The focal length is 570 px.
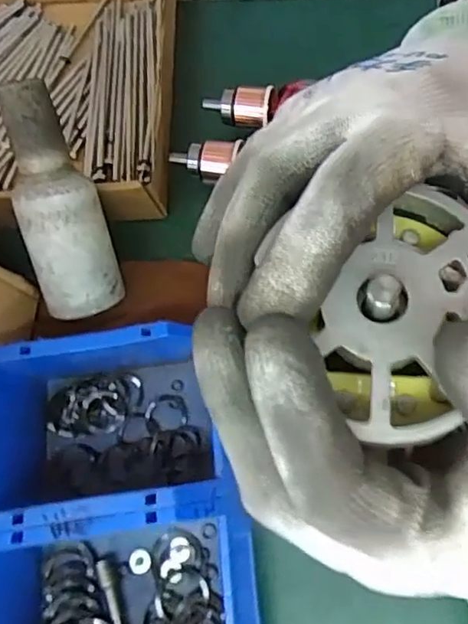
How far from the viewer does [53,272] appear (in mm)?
397

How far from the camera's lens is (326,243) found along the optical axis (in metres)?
0.153

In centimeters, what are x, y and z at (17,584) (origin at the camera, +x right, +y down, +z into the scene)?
(-13.4, 17.3, 41.0)

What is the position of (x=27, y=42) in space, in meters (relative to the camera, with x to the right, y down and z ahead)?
(-0.182, -0.247, 0.538)

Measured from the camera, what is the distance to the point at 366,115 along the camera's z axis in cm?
16.6

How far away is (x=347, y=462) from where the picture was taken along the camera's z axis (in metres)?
0.140

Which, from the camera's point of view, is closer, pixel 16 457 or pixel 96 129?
pixel 16 457

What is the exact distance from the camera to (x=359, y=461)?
5.59 inches

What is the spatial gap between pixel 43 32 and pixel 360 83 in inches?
17.95

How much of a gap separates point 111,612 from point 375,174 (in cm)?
34.7

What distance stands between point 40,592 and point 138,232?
257 millimetres

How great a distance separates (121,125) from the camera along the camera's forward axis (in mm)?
479

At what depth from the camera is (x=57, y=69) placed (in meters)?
0.522

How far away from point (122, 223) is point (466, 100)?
342 millimetres

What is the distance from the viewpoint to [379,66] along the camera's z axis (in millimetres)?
175

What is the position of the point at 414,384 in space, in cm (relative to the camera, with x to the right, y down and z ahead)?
(5.6, 2.2, 17.1)

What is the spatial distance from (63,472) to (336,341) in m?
0.315

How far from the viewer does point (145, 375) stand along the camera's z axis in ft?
1.427

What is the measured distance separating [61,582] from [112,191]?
0.865 ft
